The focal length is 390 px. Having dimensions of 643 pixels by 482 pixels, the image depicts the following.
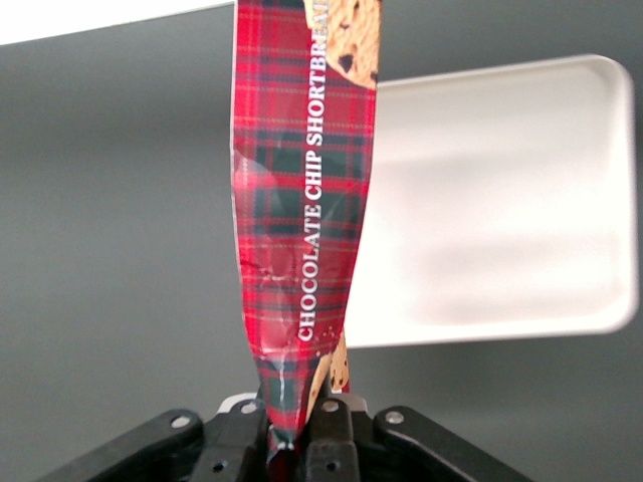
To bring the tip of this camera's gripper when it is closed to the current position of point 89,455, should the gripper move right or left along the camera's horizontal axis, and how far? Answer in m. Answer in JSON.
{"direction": "left", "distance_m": 0.046}

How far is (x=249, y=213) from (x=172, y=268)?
346 mm

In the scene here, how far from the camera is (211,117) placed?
386 millimetres

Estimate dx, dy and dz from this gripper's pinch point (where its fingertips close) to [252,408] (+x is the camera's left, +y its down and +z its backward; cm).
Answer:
(0.9, -0.4, 4.8)

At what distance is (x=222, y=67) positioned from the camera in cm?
37.8

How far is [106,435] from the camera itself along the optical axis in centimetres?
44.5

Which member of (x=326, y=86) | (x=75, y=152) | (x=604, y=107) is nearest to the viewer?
(x=326, y=86)

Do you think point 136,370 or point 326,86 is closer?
point 326,86

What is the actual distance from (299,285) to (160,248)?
0.351 meters

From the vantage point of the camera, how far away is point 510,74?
35.1 cm

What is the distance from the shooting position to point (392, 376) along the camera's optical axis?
40.0 cm

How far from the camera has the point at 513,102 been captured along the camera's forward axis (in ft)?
1.159

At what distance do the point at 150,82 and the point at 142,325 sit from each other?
0.255 m

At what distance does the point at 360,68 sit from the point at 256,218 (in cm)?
4.5

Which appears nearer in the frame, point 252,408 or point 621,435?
point 252,408

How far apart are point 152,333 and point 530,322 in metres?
0.392

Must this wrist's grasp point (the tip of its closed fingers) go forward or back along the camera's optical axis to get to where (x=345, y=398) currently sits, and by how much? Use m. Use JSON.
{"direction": "back", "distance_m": 0.034}

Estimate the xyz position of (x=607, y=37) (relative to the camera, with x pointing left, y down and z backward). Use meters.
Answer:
(-0.246, -0.182, -0.339)

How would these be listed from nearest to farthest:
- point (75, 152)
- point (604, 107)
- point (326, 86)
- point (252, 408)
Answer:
1. point (326, 86)
2. point (252, 408)
3. point (604, 107)
4. point (75, 152)

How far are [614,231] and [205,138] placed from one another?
1.309 ft

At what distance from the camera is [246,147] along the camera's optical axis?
0.096 meters

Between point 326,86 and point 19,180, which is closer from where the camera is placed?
point 326,86

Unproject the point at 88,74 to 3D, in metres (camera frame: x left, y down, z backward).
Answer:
(0.240, -0.175, -0.395)

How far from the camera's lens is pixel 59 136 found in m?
0.406

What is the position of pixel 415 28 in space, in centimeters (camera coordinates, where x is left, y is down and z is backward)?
(-8.4, -20.0, -35.6)

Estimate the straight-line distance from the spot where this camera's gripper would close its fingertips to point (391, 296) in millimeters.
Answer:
237

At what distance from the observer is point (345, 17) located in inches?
3.70
